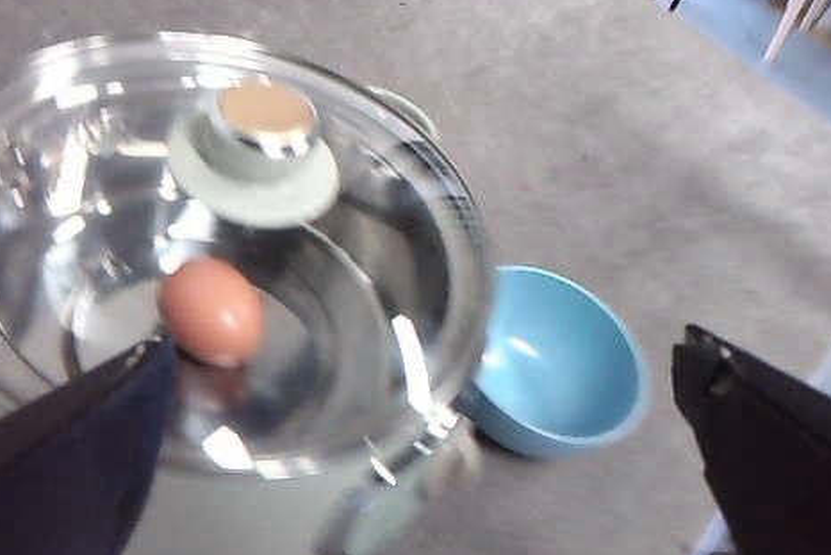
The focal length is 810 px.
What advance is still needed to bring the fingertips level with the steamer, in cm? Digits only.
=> 12.6
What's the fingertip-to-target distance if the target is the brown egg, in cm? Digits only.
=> 26.8
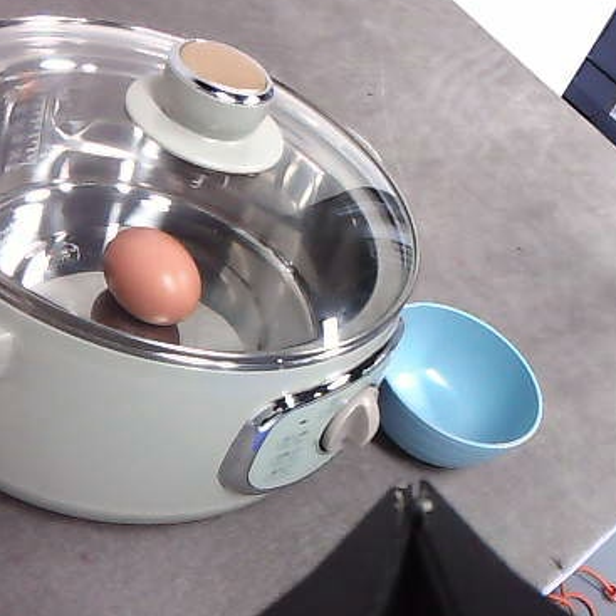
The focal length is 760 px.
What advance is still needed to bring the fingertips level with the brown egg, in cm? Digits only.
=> 25.6
